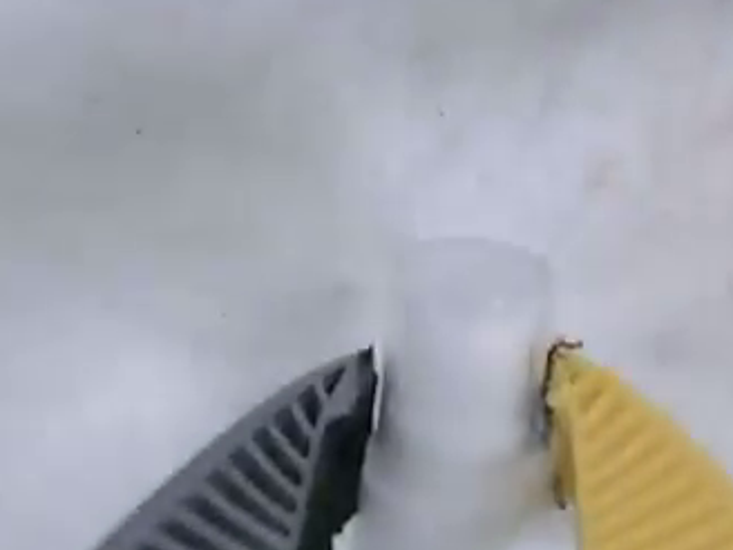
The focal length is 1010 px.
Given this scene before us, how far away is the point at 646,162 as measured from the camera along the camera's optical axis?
0.15 m

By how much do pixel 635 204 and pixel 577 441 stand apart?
0.180 ft

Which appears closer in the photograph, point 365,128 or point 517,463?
point 517,463

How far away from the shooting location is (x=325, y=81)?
0.494 feet

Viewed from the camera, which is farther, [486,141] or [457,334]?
[486,141]

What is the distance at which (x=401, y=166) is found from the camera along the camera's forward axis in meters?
0.15

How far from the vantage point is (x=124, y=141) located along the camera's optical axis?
156mm

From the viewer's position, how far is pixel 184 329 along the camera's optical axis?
0.16 meters

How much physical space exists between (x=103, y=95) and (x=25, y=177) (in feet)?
0.06

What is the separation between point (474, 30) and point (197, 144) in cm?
4.5

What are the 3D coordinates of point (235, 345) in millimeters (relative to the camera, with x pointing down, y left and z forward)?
(11, 21, 164)

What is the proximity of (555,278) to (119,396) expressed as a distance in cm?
7.2

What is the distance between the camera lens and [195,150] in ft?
0.51

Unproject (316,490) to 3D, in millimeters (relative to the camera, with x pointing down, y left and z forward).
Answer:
(22, 5, 107)

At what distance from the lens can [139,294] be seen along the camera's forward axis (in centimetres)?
16.3

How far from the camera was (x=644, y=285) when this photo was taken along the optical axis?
0.514 feet

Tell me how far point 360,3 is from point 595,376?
0.214ft

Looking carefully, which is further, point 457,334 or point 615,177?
point 615,177

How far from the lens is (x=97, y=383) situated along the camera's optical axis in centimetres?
16.7

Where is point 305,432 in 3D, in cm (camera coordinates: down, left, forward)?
(1.7, 0.7, 11.4)

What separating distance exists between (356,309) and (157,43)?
50 millimetres
